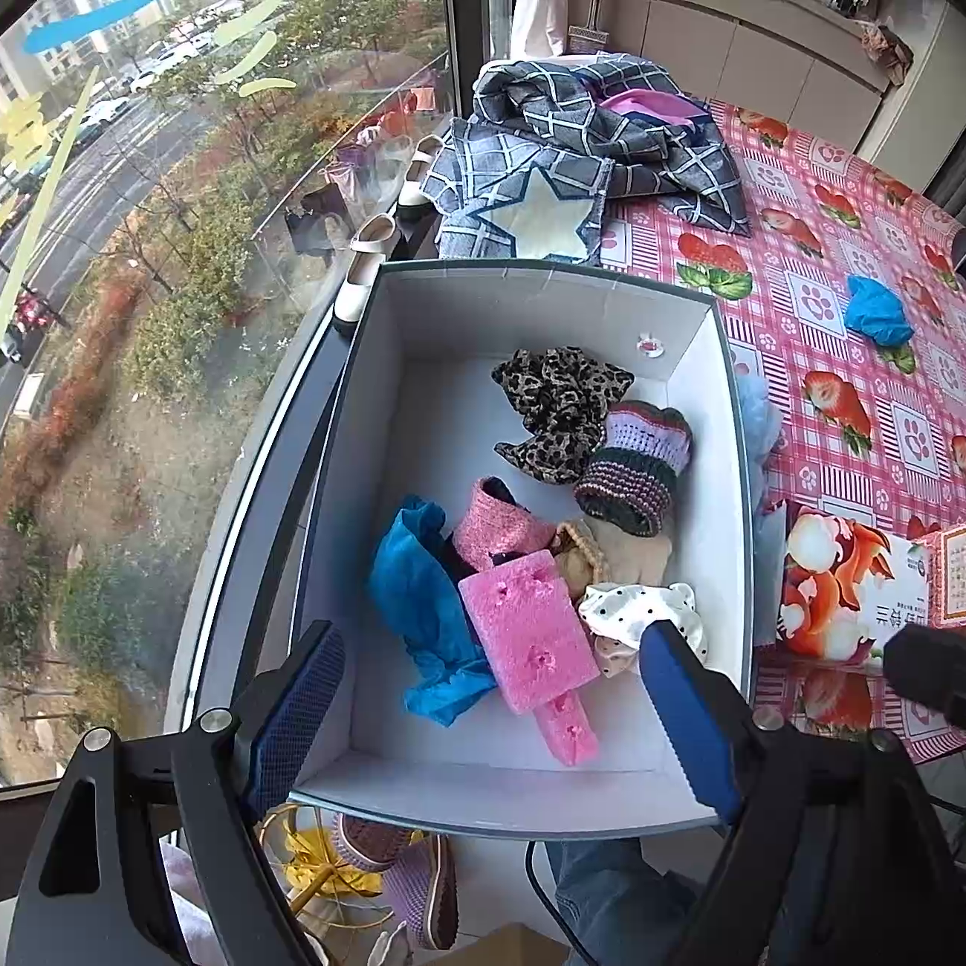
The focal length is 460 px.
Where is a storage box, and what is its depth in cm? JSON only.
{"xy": [421, 417], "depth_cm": 30.9}
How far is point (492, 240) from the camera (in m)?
0.343
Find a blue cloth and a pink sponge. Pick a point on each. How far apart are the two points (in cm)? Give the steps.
Blue cloth: pixel (417, 598), depth ≈ 22.7 cm
Pink sponge: pixel (529, 629), depth ≈ 20.5 cm
Gap across the image ≈ 5.6 cm
Depth gap = 22.7 - 20.5 = 2.2 cm
Total distance = √(gap across the image² + depth gap²) = √(5.6² + 2.2²) = 6.0 cm
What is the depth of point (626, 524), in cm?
25.2
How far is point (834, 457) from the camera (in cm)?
30.1
